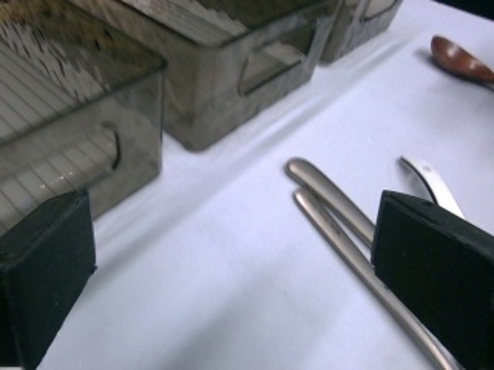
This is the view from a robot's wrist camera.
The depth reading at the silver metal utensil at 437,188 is 0.209 m.
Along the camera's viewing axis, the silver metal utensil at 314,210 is 0.201 m out.
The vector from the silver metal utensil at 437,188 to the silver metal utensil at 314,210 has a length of 0.083 m.
